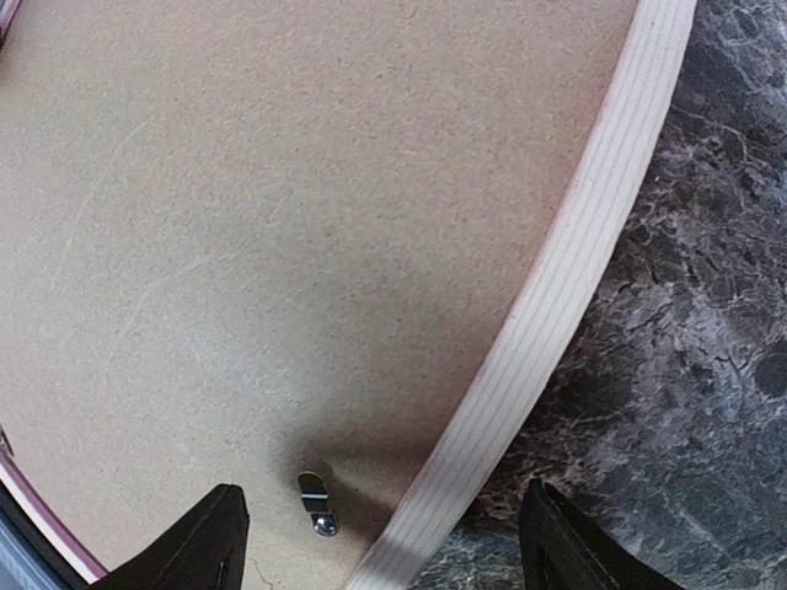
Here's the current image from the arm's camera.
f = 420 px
Q1. What left-right shift would put the TCP in line with the small metal clip at (312, 486)? Tell me briefly.
A1. Estimate: 0.020 metres to the left.

Q2. Distance the end effector must still advance to draw level with the small metal clip at (312, 486)? Tell me briefly.
A2. 0.014 metres in the pointing direction.

